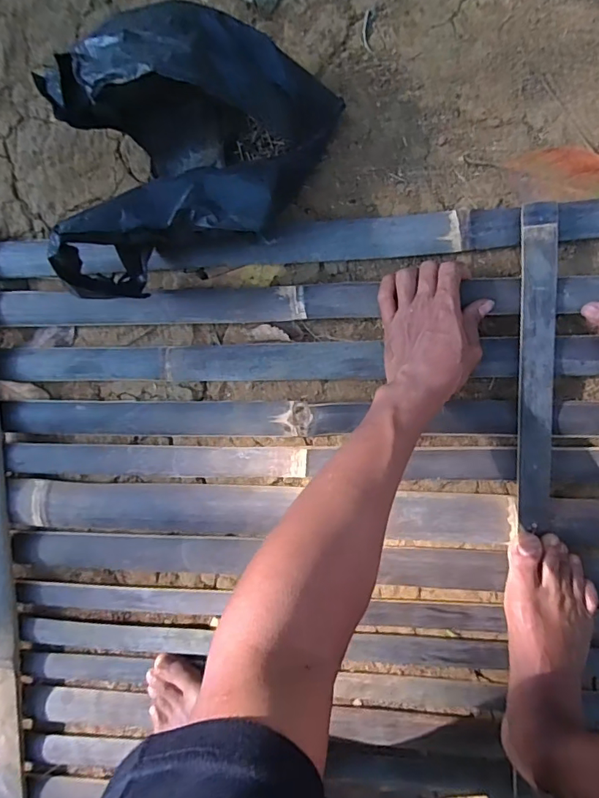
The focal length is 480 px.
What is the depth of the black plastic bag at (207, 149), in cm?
42.2
